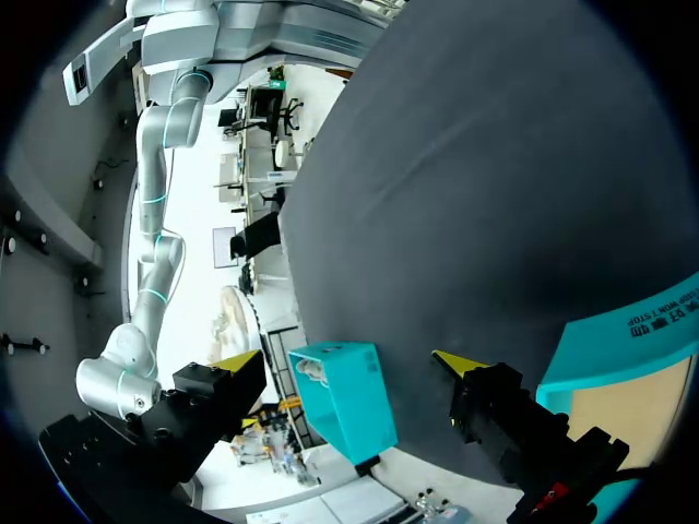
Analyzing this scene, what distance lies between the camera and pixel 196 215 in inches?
117.27

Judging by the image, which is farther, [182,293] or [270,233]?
[182,293]

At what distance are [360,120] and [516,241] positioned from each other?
43.0 cm

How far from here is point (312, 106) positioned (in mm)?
2498

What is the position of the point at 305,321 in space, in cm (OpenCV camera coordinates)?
(-18.7, 23.7, 98.9)

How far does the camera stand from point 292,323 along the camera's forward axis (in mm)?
3242

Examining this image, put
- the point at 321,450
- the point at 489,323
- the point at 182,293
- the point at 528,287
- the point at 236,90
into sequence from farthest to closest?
the point at 236,90 → the point at 182,293 → the point at 321,450 → the point at 489,323 → the point at 528,287

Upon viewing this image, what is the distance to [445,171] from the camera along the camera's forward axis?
307 mm

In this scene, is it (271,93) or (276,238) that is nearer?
(276,238)

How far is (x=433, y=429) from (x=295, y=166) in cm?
354.9

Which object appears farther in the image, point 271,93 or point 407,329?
point 271,93

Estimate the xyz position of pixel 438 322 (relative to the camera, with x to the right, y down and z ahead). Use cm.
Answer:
(15.2, 9.2, 35.8)

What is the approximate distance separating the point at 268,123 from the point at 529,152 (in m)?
3.702

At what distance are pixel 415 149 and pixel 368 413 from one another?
0.566 metres

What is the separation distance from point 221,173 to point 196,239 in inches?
52.28

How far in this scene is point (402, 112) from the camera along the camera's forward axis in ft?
1.153

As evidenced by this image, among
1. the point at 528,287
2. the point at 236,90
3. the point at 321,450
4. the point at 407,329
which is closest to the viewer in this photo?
the point at 528,287

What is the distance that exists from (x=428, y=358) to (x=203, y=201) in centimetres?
386.6

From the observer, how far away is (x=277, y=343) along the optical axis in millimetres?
3073

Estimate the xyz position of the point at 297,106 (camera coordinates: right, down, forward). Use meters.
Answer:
(-0.761, -2.453, 2.825)

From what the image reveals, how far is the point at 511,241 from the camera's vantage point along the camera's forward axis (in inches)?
9.23

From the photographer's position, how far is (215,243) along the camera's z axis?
2925 millimetres

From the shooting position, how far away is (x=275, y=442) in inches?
98.18
